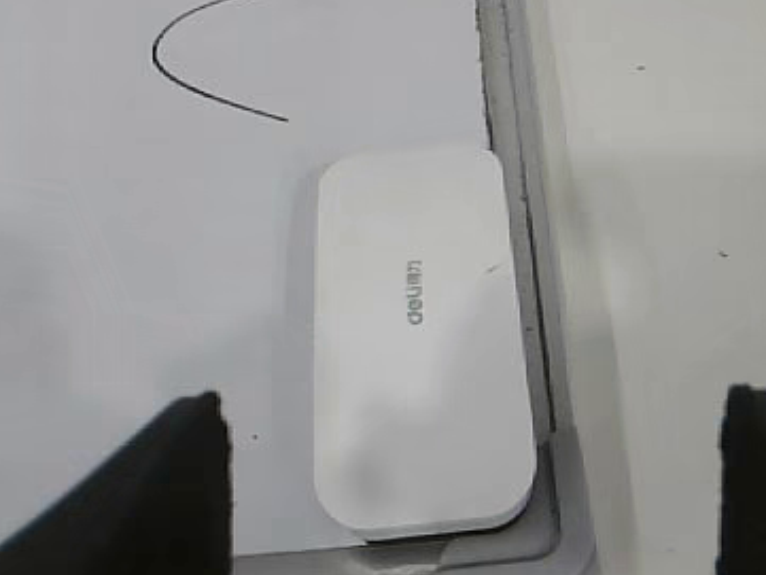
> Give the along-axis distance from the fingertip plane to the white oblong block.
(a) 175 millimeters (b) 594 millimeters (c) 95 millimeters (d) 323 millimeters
(a) 175 millimeters
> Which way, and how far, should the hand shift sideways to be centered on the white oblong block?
12 millimeters to the left
